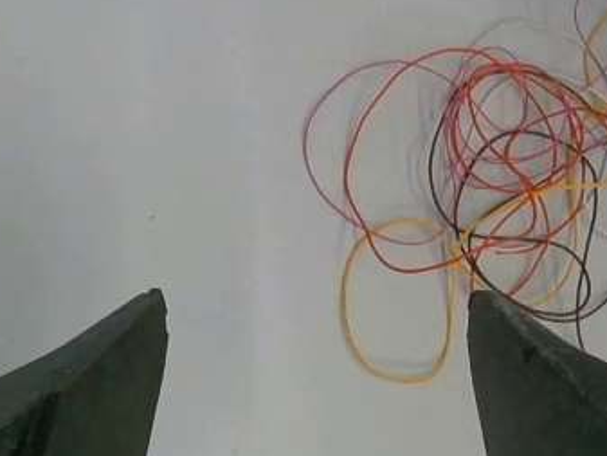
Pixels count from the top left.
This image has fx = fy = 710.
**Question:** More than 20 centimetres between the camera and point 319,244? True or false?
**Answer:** true

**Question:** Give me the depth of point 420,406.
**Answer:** ~37.8 centimetres

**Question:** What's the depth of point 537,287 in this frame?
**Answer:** ~40.7 centimetres

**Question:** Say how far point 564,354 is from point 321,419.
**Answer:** ~27.3 centimetres

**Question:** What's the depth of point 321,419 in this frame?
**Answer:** ~36.4 centimetres

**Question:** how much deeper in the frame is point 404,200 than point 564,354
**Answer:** ~28.9 centimetres

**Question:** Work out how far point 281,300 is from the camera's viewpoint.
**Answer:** ~36.8 centimetres

